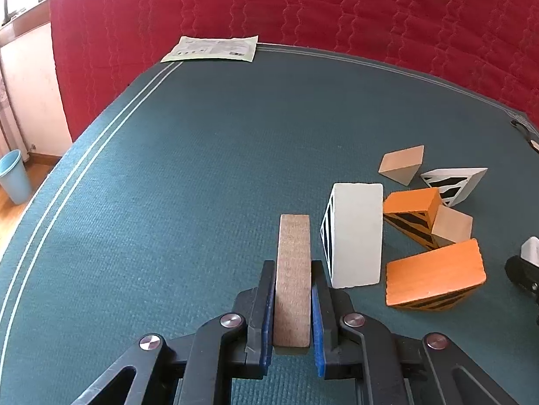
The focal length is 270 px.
Horizontally speaking, is the thin brown wooden block seen at (293, 241) between the zebra-striped wedge seen at (455, 182) and the left edge of the image? -> yes
Would the centre of the photo get closer to the tall white block seen at (355, 236) if the tall white block seen at (355, 236) were nudged slightly rightward? -> no
If the thin brown wooden block seen at (293, 241) were in the middle of the frame, which direction, right or left, would the camera turn to put the zebra-striped wedge seen at (455, 182) there instead? -> right
Using screen coordinates where y increases downward, is the dy needed to move a cursor from the tall white block seen at (355, 236) to the beige wedge seen at (401, 165) negative or positive? -> negative
By the rule that equal-sized things look smaller with distance, which of two equal-sized objects at these positions would seem smallest, the beige wedge seen at (401, 165) or the thin brown wooden block seen at (293, 241)? -> the beige wedge
